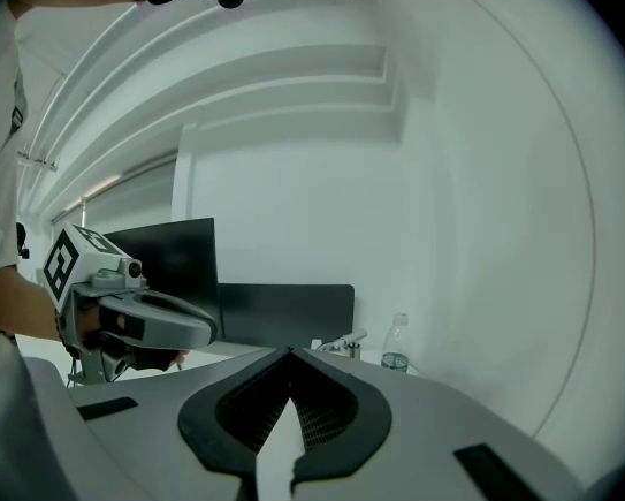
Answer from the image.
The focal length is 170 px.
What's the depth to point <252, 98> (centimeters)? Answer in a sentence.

The photo places point <252, 98> at a depth of 62.2cm.

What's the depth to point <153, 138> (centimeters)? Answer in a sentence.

The photo places point <153, 138> at a depth of 64.2cm.

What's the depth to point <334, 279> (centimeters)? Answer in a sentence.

The photo places point <334, 279> at a depth of 60.8cm.

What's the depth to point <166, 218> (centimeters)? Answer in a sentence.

The photo places point <166, 218> at a depth of 80.9cm.

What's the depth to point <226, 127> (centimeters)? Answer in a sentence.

The photo places point <226, 127> at a depth of 62.4cm.

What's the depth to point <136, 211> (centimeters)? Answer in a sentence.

The photo places point <136, 211> at a depth of 82.8cm.

